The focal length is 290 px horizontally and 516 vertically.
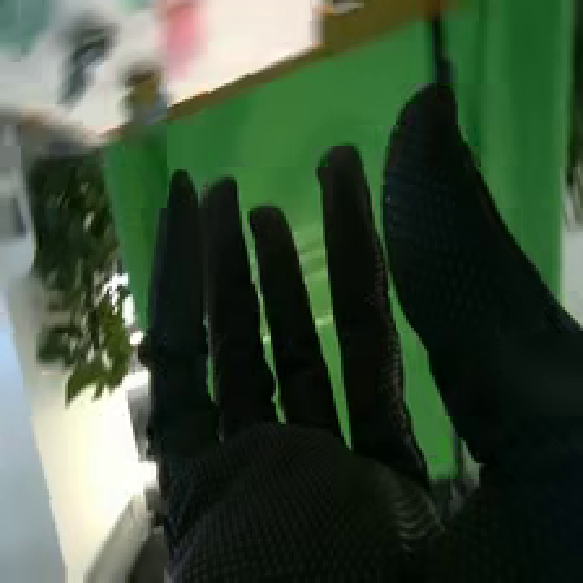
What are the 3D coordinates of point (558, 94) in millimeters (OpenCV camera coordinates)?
(1076, -446, 1189)

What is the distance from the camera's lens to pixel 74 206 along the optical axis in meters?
2.638

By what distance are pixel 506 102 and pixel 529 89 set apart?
8.7 cm

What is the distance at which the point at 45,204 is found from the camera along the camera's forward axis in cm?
254.2

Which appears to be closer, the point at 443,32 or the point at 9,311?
the point at 443,32

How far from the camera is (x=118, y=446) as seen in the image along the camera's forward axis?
335.2cm

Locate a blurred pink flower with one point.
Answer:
(180, 29)

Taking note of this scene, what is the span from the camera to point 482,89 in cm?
123.6

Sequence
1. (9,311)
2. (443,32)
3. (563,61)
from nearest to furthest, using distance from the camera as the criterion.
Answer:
(443,32) → (563,61) → (9,311)

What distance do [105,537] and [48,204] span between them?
77.54 inches

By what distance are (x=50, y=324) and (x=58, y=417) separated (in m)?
0.491

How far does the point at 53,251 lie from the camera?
8.473 feet

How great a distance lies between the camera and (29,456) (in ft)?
8.187

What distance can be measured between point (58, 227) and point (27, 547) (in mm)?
1600

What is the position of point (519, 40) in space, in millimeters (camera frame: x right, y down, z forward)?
(917, -571, 1188)

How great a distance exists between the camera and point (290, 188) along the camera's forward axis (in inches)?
50.51

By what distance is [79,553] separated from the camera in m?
2.777

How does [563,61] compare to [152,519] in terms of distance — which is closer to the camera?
[563,61]
